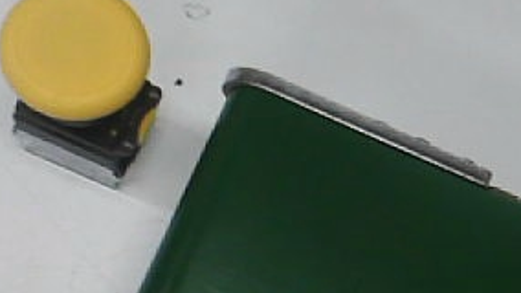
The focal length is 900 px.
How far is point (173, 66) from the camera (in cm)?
32.2
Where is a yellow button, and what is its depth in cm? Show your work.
Position in the image: (74, 44)
Opposite edges: (10, 83), (138, 19)
Apparent span = √((138 − 10)² + (83 − 19)²) = 143 px
Physical span ≈ 3.7 cm
Distance = focal length × physical span ÷ apparent span = 900 × 3.7 ÷ 143 = 23.3 cm
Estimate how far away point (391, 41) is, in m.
0.345
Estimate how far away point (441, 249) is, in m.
0.263
